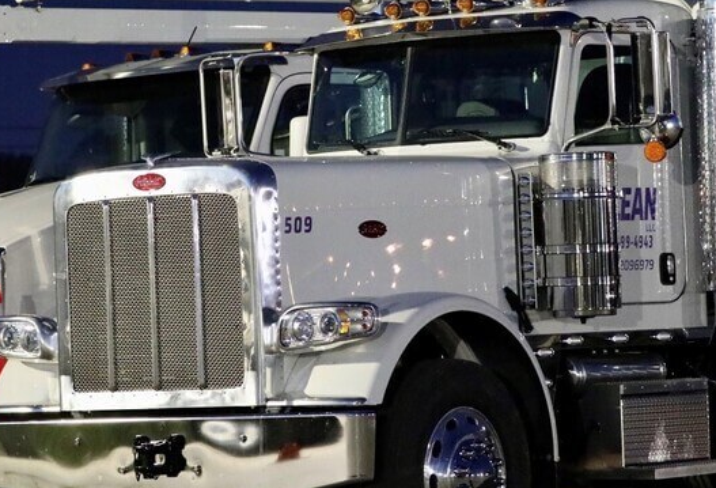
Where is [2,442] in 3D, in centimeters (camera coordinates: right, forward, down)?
(-173, 1051, 96)

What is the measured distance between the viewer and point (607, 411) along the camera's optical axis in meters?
11.1

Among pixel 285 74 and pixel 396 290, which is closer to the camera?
pixel 396 290

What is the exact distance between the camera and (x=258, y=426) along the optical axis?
32.0 ft

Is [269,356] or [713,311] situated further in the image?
[713,311]

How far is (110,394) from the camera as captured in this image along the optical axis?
10.4m

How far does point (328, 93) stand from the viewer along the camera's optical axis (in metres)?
12.1

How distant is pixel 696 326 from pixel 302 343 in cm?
297

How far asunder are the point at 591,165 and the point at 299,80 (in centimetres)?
265

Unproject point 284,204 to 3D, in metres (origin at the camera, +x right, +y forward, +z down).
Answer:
(-0.34, 10.09, -0.18)

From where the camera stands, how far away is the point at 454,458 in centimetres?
1006

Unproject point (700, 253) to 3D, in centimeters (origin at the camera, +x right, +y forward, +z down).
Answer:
(188, 1197, 5)

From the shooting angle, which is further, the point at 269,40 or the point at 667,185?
the point at 269,40

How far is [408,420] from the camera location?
9821mm

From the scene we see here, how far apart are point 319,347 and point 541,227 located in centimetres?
175

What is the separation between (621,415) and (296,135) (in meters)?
2.58

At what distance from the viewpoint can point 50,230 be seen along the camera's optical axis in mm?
12103

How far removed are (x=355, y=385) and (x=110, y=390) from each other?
4.37 feet

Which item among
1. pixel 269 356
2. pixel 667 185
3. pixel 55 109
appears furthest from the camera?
pixel 55 109

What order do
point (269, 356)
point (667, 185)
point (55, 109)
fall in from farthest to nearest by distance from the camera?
point (55, 109) > point (667, 185) > point (269, 356)

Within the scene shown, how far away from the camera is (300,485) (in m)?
9.68

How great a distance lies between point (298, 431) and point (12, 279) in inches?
95.4

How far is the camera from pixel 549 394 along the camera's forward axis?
35.4ft
